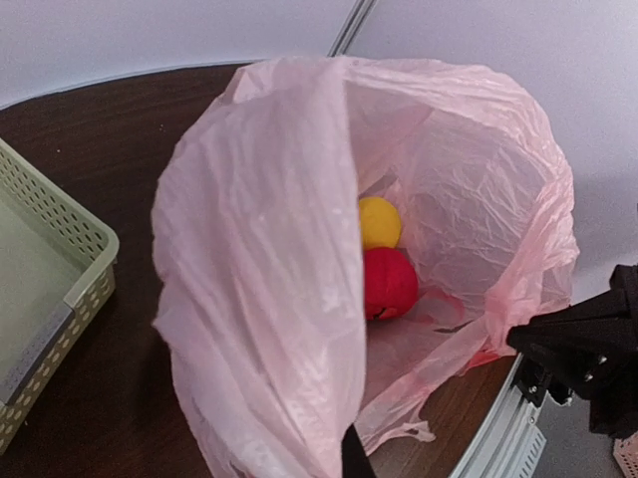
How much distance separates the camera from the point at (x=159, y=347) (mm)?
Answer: 259
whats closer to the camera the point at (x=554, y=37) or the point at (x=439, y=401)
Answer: point at (x=439, y=401)
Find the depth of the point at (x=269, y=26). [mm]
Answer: 551
